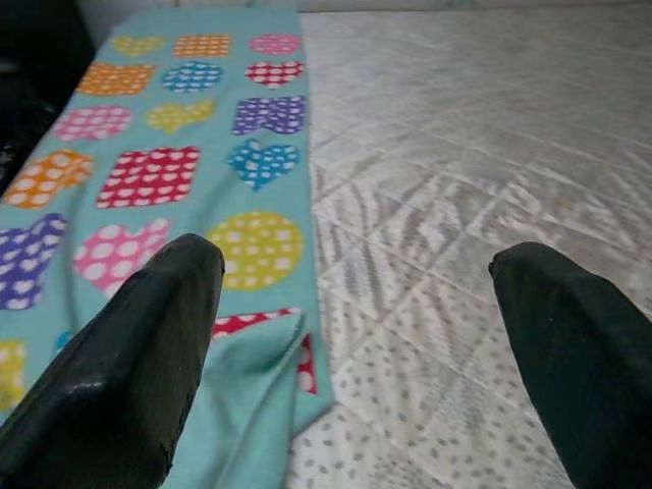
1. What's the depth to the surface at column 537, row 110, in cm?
80.3
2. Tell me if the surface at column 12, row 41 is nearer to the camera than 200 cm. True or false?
True
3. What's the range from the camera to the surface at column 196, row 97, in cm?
81.1
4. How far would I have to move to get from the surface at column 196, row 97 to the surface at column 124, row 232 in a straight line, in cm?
37.9
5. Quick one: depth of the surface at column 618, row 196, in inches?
24.6
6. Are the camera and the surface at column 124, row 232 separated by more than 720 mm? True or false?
False
